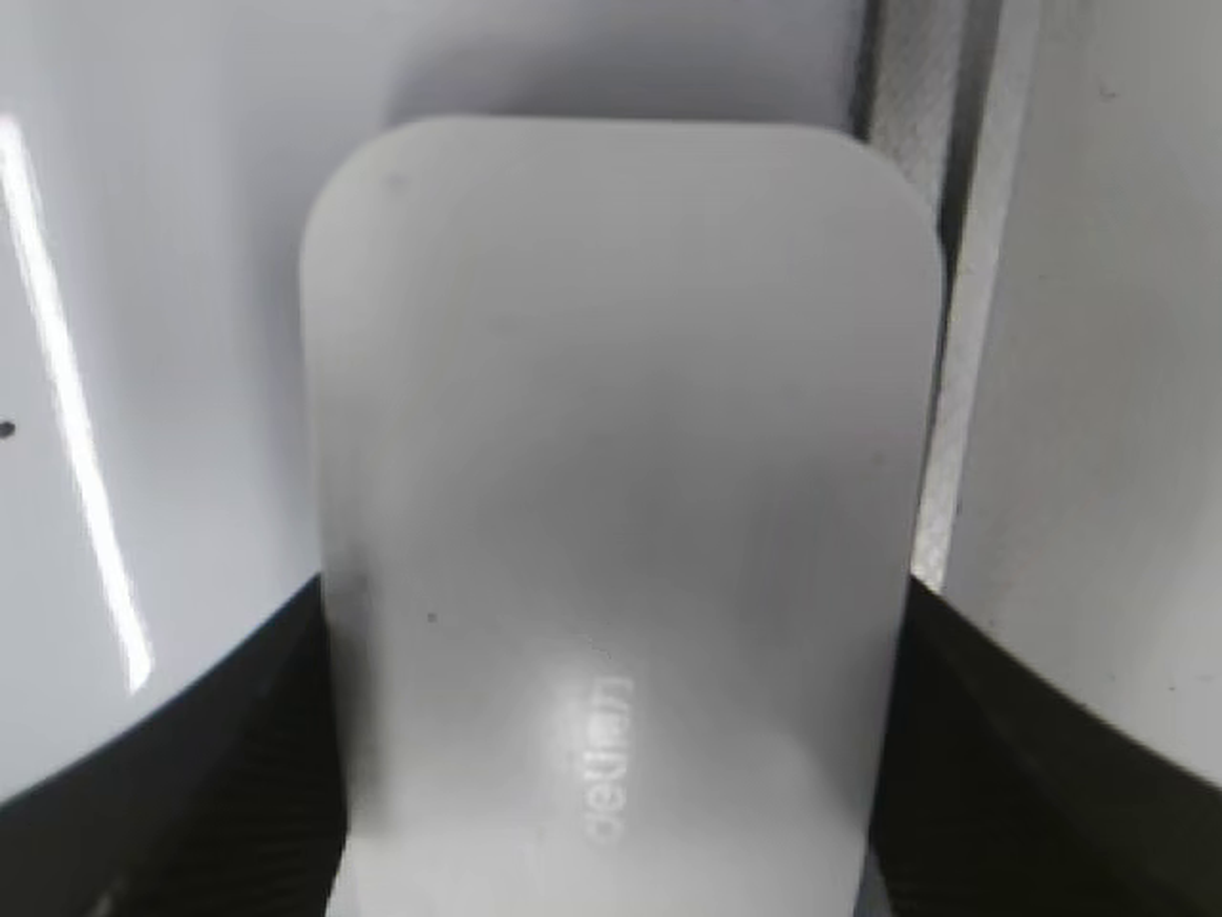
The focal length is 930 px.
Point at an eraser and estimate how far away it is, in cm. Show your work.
Position in the image: (613, 497)
Endpoints: (323, 517), (913, 517)
Size in pixels = 913 - 323 = 590 px
Actual size ≈ 5.9 cm
Depth = focal length * actual size / size in pixels = 930 * 5.9 / 590 = 9.3 cm
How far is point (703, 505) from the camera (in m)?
0.092
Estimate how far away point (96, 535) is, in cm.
13.8
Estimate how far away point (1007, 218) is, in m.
0.124
